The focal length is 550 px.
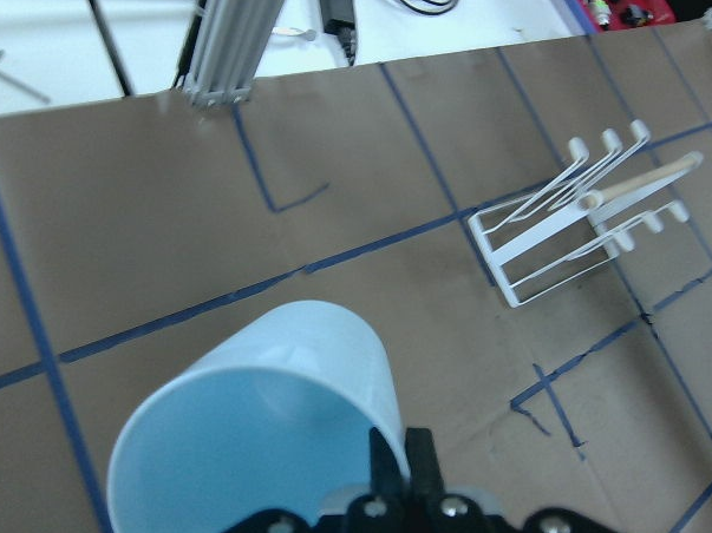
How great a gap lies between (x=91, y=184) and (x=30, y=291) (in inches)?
4.82

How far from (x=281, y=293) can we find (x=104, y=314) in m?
0.169

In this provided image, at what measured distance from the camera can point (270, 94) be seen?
26.55 inches

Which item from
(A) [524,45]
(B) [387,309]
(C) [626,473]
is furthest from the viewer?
(A) [524,45]

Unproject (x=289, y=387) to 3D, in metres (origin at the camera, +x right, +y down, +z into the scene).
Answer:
(-0.026, 0.048, 0.215)

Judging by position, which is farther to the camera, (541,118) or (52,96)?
(541,118)

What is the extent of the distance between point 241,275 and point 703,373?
0.697 metres

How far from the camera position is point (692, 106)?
3.698 feet

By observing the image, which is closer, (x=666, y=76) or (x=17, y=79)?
(x=17, y=79)

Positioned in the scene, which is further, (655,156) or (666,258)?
(655,156)

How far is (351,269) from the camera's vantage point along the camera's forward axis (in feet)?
2.051

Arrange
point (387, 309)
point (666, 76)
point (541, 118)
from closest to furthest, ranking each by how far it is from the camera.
point (387, 309)
point (541, 118)
point (666, 76)

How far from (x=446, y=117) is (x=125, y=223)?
0.472 m

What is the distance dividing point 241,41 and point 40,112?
0.216m

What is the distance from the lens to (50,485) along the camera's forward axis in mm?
431

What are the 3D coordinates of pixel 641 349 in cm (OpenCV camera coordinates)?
(41.1, 12.0, 77.7)

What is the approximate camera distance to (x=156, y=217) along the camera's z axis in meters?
0.558

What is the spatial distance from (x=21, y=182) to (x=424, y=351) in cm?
44.2

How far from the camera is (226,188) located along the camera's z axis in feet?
1.973

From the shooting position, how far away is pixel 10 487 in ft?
1.379

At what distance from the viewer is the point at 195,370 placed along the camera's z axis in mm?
142

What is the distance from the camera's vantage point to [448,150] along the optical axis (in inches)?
30.13

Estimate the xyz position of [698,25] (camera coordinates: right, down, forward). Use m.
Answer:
(0.848, -0.598, 1.323)
